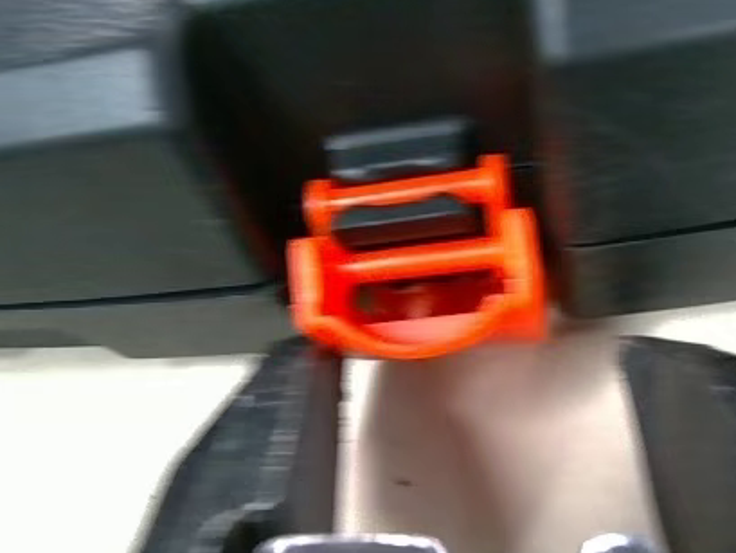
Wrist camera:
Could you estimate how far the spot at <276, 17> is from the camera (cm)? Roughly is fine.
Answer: 8 centimetres
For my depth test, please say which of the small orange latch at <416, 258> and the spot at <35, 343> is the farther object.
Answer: the spot at <35, 343>
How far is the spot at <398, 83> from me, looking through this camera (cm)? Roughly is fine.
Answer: 8 centimetres
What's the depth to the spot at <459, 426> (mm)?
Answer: 115 millimetres
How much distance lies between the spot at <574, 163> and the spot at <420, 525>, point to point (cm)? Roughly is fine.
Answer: 6 centimetres
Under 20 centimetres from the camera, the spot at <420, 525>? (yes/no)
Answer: yes
